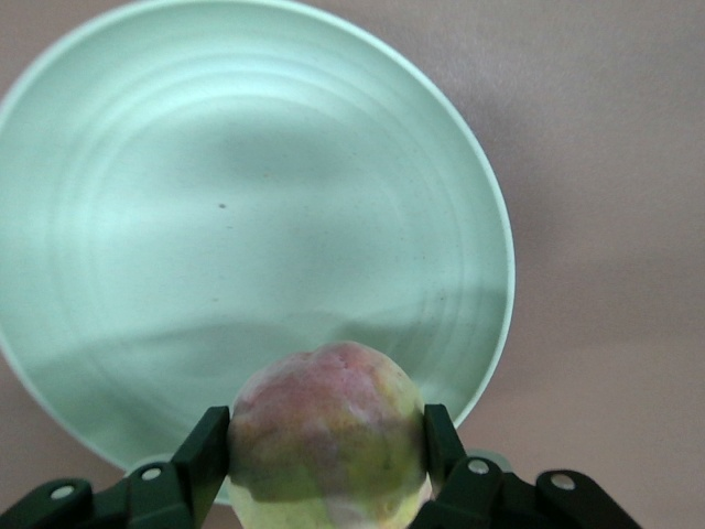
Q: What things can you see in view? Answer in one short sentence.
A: I can see a pale green plate, a yellow and pink fruit, and black gripper fingers over a plain brownish surface.
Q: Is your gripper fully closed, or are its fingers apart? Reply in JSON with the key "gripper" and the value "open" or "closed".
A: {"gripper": "open"}
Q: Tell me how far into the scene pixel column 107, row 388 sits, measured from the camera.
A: approx. 21.2 cm
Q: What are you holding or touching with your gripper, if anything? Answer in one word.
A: Fruit
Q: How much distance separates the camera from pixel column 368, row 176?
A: approx. 18.2 cm
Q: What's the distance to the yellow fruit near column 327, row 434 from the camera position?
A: approx. 13.6 cm
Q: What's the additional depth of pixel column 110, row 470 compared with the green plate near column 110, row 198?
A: approx. 5.6 cm
